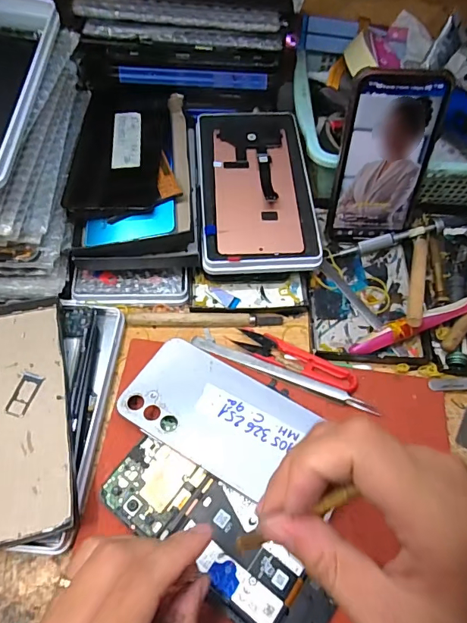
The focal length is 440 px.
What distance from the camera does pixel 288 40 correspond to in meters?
0.454

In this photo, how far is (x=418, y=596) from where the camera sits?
167mm

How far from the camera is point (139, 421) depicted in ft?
1.040

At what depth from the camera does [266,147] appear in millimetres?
421

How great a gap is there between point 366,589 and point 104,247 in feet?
0.958

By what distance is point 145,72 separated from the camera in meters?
0.415

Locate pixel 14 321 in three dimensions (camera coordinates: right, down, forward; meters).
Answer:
(-0.173, 0.008, 0.349)

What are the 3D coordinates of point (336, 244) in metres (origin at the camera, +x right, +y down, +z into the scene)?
(0.098, -0.064, 0.422)

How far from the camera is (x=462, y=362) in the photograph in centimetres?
35.4

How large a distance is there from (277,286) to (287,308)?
0.076 ft

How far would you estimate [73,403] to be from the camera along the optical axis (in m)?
0.327

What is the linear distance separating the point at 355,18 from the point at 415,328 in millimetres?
329

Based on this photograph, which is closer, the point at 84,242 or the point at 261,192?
the point at 84,242

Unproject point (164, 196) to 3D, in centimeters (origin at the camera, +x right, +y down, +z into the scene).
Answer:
(-5.6, -9.3, 36.0)

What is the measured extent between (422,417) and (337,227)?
181 millimetres

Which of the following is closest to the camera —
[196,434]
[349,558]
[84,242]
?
[349,558]

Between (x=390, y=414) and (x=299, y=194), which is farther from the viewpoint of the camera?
(x=299, y=194)

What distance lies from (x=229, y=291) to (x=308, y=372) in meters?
0.103

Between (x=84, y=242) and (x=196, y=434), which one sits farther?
(x=84, y=242)

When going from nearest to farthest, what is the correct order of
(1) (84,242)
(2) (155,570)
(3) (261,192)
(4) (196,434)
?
(2) (155,570), (4) (196,434), (1) (84,242), (3) (261,192)

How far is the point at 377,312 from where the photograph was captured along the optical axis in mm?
388

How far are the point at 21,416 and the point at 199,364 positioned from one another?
0.132m

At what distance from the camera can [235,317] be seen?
374mm
